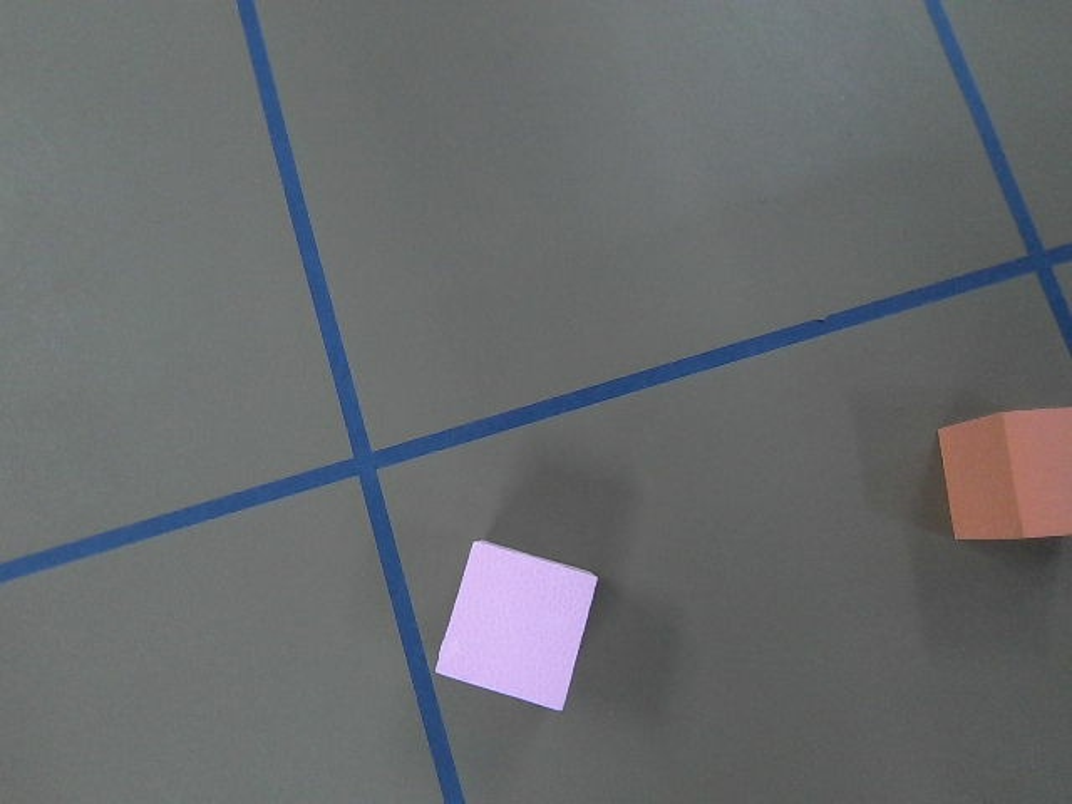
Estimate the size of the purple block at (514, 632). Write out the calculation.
Physical size ≈ 6.1 cm
Endpoints: (498, 690), (537, 559)
Apparent size = √((537 - 498)² + (690 - 559)²) = 137 px
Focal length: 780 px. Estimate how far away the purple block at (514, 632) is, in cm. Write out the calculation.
Depth = focal length × physical size / apparent size = 780 × 6.1 / 137 = 34.7 cm
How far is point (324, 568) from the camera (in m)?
0.42
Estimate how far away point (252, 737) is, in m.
0.41
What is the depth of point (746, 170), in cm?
45.8
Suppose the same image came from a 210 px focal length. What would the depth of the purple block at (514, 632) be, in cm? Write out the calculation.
Depth = focal length × physical size / apparent size = 210 × 6.1 / 137 = 9.4 cm
